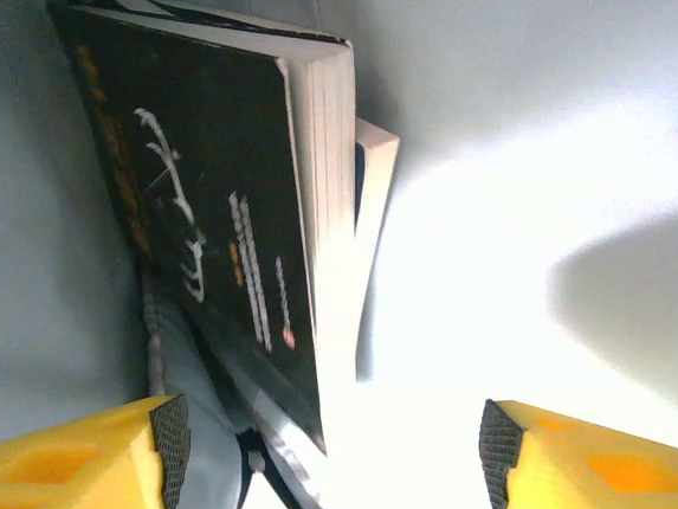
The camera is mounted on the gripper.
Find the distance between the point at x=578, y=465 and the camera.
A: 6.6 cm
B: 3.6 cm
A
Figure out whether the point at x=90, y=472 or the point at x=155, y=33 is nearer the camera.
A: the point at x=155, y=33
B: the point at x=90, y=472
B
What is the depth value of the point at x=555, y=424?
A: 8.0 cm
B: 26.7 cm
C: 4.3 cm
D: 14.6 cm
A
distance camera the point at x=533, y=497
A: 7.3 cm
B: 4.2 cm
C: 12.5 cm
A
